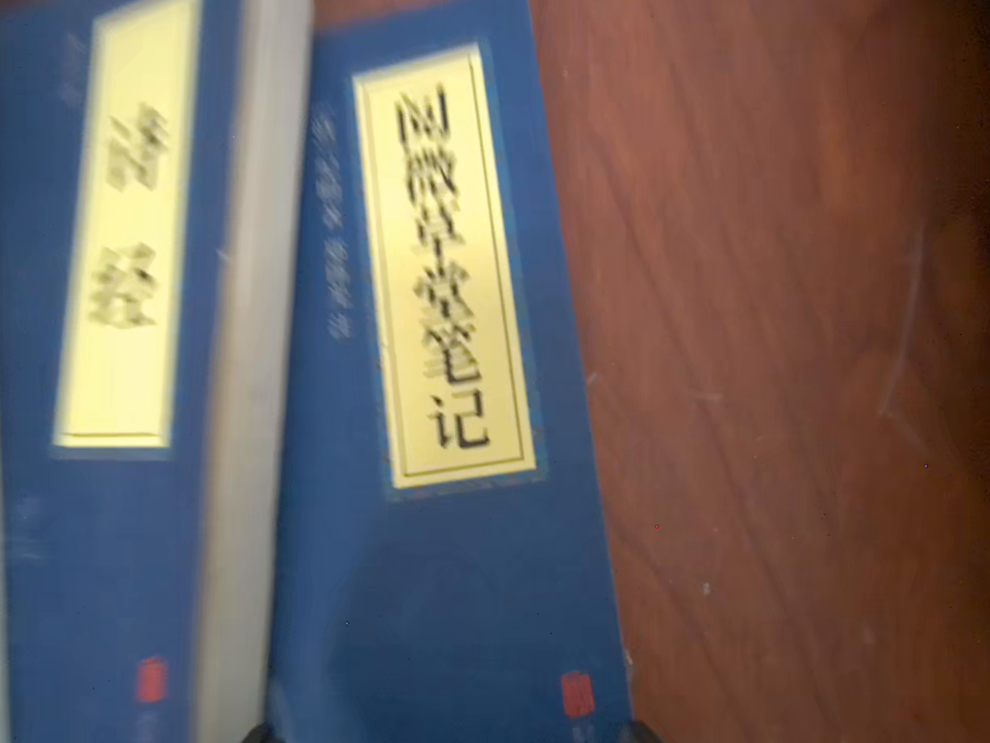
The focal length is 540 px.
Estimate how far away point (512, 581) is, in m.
0.110
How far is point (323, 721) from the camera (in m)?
0.113
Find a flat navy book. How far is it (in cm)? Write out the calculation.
Position in the image: (442, 560)
Edges: (284, 457), (595, 457)
Size in pixels = 595 - 284 = 311 px
Actual size ~ 6.6 cm
Depth = focal length * actual size / size in pixels = 540 * 6.6 / 311 = 11.5 cm
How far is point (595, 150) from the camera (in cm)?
12.0
